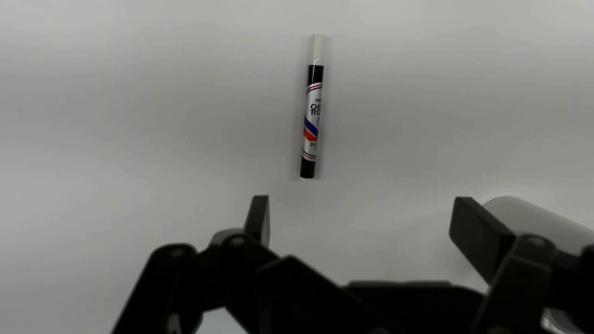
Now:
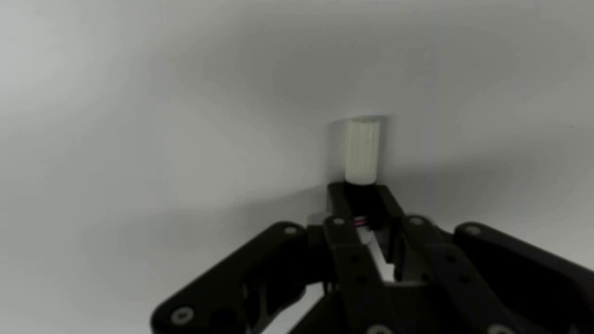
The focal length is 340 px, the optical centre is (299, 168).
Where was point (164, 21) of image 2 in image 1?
out of view
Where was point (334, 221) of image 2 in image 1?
on the gripper
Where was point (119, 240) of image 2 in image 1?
[182, 89]
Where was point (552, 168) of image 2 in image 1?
[402, 75]
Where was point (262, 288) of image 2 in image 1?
on the gripper
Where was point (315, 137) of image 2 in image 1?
[289, 44]
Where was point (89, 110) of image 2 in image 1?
[184, 16]
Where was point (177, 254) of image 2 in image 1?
[211, 102]
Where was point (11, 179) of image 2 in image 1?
[137, 46]
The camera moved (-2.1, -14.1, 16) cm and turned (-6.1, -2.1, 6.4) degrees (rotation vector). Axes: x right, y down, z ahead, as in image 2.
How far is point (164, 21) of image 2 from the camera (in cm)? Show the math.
Match in image 1: out of view, so can't triangulate
Depth ~ 14.0 cm
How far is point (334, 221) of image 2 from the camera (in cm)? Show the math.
Match in image 1: it moves with the camera, so can't triangulate
Depth ~ 12.8 cm
